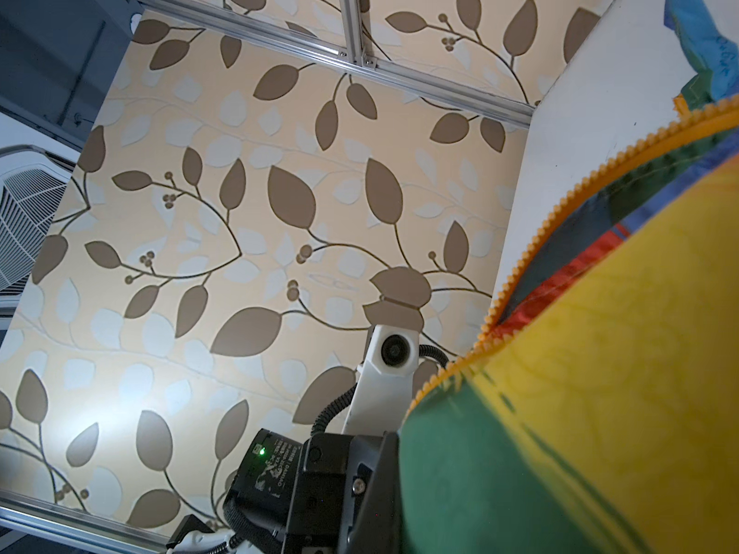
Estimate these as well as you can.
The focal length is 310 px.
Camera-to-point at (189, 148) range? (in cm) 74.5
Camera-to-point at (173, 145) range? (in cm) 74.8
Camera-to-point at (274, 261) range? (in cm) 70.7
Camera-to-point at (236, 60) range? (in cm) 76.1
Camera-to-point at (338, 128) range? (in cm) 72.9
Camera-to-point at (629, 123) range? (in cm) 29.1
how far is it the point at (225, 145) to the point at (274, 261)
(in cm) 27.9
